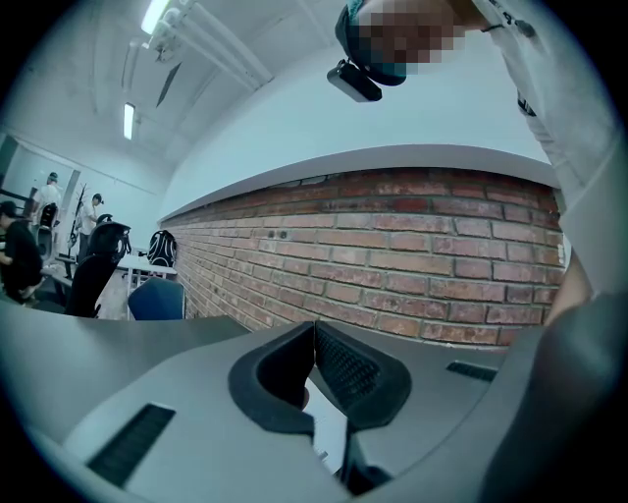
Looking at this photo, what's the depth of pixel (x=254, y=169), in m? The camera is 0.608 m from pixel (x=254, y=169).
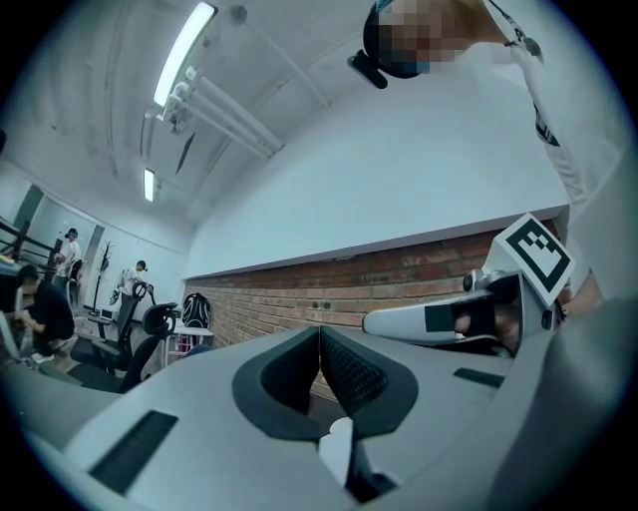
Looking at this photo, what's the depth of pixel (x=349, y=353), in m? The camera is 0.076 m from pixel (x=349, y=353).
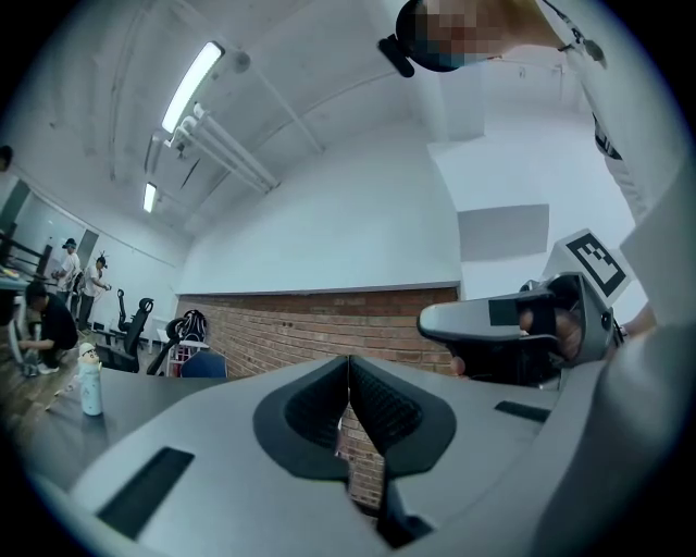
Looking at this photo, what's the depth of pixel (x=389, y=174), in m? The camera is 1.112 m from pixel (x=389, y=174).
